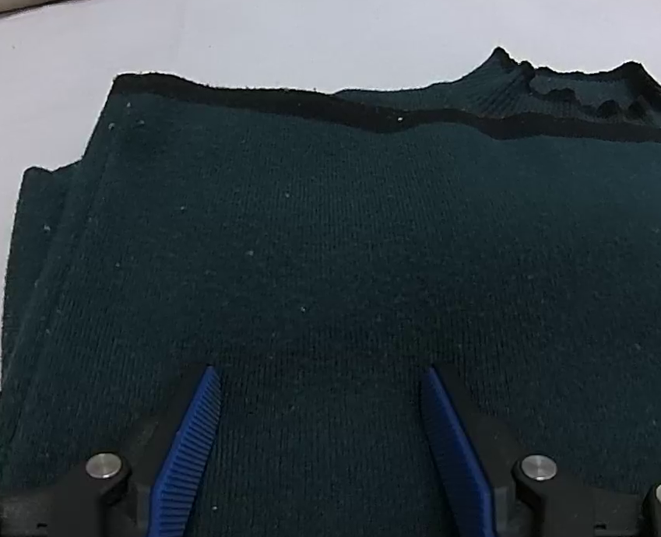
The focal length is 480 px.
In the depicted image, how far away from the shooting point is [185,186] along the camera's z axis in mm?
149

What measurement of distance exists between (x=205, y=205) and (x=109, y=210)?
3.1 centimetres

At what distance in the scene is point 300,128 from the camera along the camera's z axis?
0.567ft

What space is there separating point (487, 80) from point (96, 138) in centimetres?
17.9

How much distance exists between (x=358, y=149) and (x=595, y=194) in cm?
8.9

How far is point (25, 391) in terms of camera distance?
99mm

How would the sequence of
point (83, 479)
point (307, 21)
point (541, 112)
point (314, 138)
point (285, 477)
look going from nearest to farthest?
point (83, 479), point (285, 477), point (314, 138), point (541, 112), point (307, 21)

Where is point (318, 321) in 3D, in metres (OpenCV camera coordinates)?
(-0.003, 0.013, 0.121)

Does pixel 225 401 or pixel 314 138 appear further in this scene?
pixel 314 138

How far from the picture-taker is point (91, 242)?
0.130m

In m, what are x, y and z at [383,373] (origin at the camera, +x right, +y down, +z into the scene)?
(0.013, 0.025, 0.113)

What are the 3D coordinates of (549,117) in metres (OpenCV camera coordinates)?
(0.097, -0.066, 0.189)

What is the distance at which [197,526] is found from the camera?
0.282ft

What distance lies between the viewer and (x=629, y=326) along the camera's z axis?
0.121m

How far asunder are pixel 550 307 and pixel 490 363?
1.03 inches

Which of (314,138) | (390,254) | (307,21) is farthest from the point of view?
(307,21)

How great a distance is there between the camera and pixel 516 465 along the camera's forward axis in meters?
0.075

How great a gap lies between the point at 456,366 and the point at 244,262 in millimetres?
63

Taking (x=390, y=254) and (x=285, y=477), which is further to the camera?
(x=390, y=254)

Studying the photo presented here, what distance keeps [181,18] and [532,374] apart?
32.1 centimetres

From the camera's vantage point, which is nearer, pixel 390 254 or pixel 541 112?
pixel 390 254

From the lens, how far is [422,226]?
0.141 metres

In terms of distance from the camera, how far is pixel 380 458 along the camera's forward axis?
9.9cm
